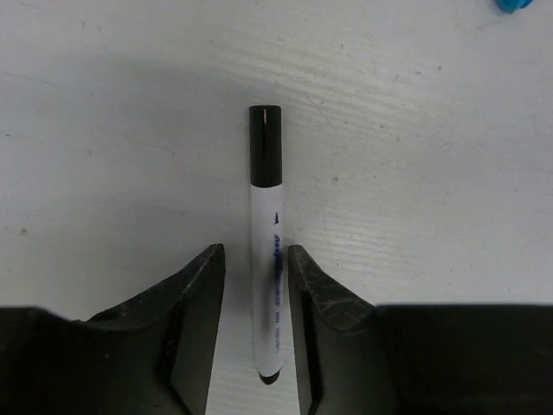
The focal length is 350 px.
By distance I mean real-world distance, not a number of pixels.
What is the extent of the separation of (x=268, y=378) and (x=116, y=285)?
3.33 inches

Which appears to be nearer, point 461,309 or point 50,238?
point 461,309

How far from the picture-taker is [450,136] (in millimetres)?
147

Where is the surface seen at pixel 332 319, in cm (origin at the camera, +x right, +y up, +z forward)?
(1.1, -2.2, 6.9)

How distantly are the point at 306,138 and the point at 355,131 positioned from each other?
21mm

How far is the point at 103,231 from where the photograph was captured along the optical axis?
5.76 inches

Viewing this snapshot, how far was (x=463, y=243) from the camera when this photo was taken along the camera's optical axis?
160 mm

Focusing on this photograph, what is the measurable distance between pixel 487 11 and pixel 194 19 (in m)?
0.112

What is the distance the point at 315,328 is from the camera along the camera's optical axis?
2.88 inches

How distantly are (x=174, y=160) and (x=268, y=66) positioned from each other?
0.053 metres

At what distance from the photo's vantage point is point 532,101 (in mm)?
145

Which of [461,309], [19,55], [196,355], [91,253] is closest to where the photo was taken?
[461,309]

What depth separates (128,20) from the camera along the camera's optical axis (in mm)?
127

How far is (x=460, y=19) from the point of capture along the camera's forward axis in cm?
13.5

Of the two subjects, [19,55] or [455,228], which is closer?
[19,55]

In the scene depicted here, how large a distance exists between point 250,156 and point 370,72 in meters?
0.058

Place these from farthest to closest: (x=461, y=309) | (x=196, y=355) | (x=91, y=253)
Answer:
(x=91, y=253)
(x=196, y=355)
(x=461, y=309)

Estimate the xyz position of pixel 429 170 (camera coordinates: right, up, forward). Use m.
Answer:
(0.065, 0.016, 0.150)

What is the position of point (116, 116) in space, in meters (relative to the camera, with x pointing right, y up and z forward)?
(-0.063, 0.036, 0.135)

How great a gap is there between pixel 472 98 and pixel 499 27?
2.7 cm

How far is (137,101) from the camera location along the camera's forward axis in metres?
0.134

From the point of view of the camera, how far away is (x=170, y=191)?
14.4 cm

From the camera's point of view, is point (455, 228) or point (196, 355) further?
point (455, 228)
